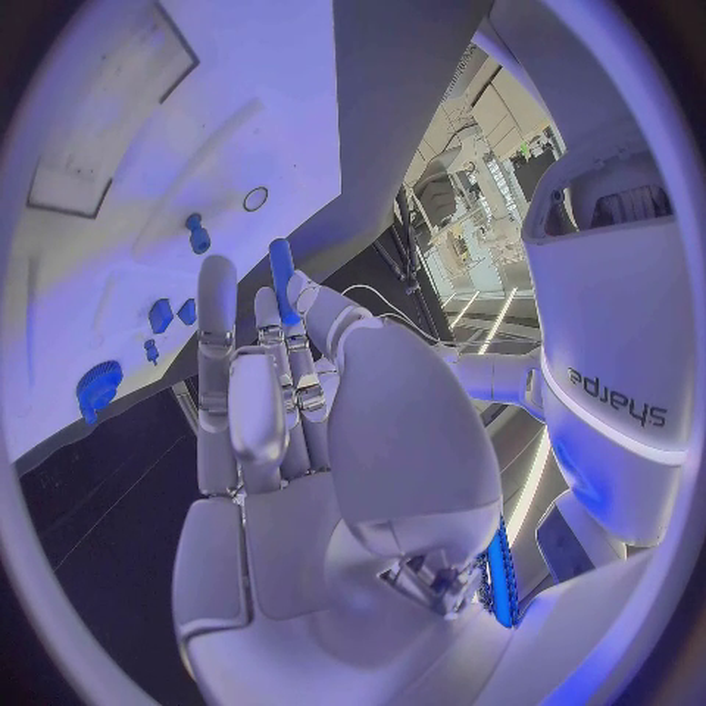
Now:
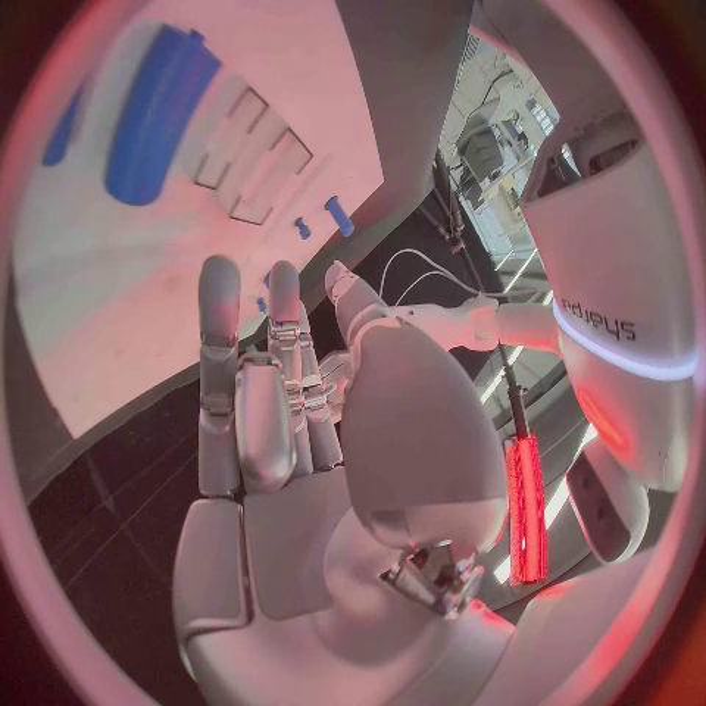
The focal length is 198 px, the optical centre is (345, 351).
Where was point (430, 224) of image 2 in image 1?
[385, 262]
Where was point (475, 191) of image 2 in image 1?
[425, 236]
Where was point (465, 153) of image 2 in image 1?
[421, 198]
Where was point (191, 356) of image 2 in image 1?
[71, 414]
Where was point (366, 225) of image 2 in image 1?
[309, 254]
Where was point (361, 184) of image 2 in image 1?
[308, 187]
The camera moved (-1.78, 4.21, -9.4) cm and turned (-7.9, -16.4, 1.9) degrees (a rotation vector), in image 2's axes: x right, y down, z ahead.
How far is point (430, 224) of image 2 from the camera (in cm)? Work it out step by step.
Match in image 1: (385, 262)
Lens distortion: too large to triangulate
Depth by eye ≈ 65.9 cm
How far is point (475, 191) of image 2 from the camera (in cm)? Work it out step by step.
Match in image 1: (425, 236)
Lens distortion: too large to triangulate
Depth by eye ≈ 216.6 cm
